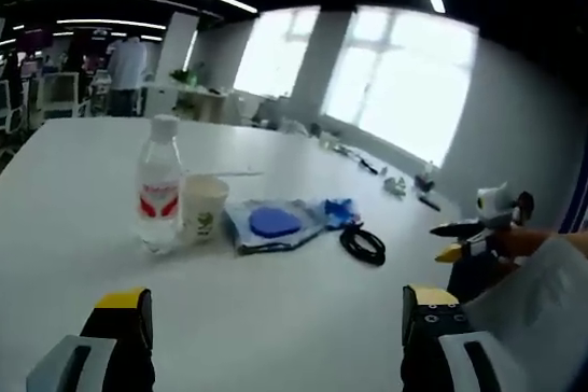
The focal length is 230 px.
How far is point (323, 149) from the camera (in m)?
1.383
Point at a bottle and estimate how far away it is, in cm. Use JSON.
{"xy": [159, 171], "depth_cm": 22.3}
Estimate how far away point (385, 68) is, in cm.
217.4
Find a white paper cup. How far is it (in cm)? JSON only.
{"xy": [210, 208], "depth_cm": 30.0}
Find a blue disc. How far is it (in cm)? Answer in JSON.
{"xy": [270, 222], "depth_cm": 41.3}
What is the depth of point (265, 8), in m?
3.442
